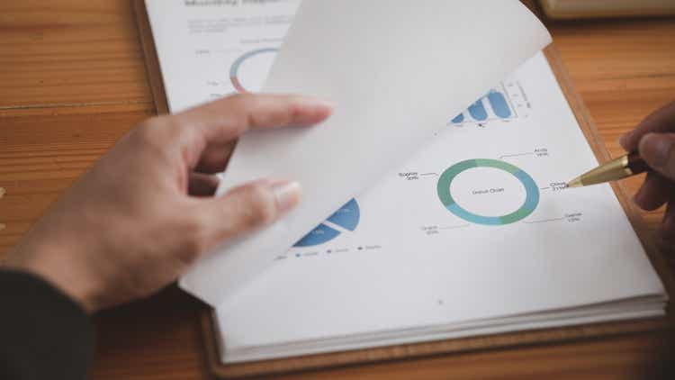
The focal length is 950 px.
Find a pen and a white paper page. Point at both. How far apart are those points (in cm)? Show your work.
Pen: pixel (612, 170), depth ≈ 47.2 cm
White paper page: pixel (454, 244), depth ≈ 45.8 cm
Gap in the image plane ≈ 8.8 cm
Depth gap = 47.2 − 45.8 = 1.4 cm
Straight-line distance = √(gap in the image plane² + depth gap²) = √(8.8² + 1.4²) = 8.9 cm
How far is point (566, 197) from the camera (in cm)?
48.4
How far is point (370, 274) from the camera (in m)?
0.442
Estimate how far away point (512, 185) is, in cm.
48.6
